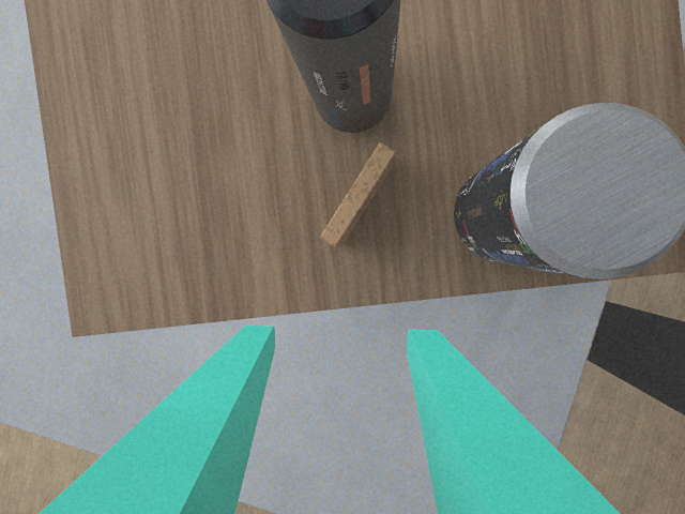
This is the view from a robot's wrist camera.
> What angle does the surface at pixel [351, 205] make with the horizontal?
0°
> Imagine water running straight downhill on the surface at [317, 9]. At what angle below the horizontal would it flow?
0°
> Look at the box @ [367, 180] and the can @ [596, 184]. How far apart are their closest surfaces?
4.7 cm
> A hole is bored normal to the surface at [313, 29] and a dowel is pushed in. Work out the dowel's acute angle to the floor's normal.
46°
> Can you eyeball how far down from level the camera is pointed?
84°
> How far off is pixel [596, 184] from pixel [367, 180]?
11.9 cm
